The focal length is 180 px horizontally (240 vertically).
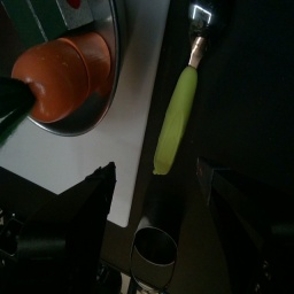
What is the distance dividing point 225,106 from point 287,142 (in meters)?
0.06

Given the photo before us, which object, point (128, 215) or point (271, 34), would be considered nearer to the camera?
point (271, 34)

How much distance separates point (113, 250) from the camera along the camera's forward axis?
1.037ft

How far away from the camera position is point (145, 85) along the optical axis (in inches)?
6.74

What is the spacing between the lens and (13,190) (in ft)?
1.00

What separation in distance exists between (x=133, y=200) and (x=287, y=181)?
17.3 centimetres

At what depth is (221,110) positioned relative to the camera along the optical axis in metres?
0.17

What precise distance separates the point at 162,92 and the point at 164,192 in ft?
0.32

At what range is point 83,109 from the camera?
15.4cm

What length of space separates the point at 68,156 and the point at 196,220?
176mm

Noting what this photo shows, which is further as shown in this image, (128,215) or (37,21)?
(128,215)

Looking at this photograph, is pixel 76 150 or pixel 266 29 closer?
pixel 266 29

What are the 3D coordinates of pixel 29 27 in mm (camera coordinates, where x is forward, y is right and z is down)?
(133, -88, -67)

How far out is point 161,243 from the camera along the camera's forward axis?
0.782ft

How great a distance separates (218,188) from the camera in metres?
0.11

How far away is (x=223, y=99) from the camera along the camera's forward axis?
0.16m

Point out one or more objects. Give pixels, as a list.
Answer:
- orange carrot (67, 71)

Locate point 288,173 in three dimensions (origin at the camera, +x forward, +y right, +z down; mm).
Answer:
(171, 136, 19)
